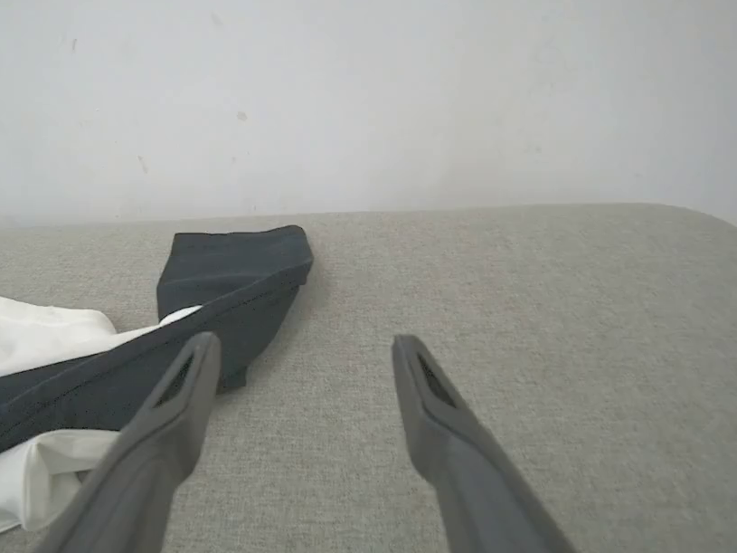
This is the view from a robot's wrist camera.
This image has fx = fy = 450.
Question: Would you say pixel (259, 477) lies more than 40 cm from where the camera is? Return a boolean.
Answer: false

Question: For pixel (363, 496) and pixel (637, 153), whose distance to the camera is larger?
Answer: pixel (637, 153)

Question: I'd like to know the distance between pixel (565, 176) and pixel (259, 477). Report lengths in cm. Just the number.
Answer: 47.8

